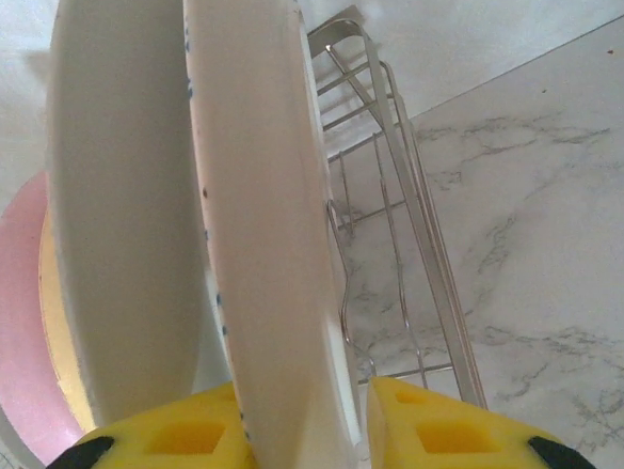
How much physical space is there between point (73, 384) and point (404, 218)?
0.741ft

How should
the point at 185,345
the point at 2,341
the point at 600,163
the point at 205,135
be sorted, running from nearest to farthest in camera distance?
the point at 205,135 → the point at 185,345 → the point at 2,341 → the point at 600,163

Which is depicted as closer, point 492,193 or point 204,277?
point 204,277

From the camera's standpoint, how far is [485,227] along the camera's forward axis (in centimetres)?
26.8

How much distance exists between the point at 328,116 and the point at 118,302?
10.39 inches

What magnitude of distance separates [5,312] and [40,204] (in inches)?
1.96

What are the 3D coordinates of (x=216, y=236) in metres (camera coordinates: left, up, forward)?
(0.014, 0.000, 0.061)

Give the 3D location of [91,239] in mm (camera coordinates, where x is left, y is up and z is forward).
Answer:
(40, -1, 77)

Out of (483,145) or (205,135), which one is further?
(483,145)

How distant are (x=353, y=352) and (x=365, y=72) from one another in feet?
0.620

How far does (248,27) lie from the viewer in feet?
0.231

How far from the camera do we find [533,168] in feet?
0.857

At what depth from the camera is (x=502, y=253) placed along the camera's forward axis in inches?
10.09

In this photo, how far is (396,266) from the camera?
0.296 m

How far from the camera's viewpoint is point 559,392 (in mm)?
217

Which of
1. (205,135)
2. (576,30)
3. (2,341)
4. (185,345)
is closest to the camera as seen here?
(205,135)

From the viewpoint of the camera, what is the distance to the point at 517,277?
0.811 feet

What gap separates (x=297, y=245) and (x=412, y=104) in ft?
0.899

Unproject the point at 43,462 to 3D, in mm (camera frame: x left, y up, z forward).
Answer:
(110, -93, 173)

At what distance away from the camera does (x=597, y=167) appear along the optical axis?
240 mm

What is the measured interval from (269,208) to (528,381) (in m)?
0.220

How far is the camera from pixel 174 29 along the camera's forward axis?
0.089 metres
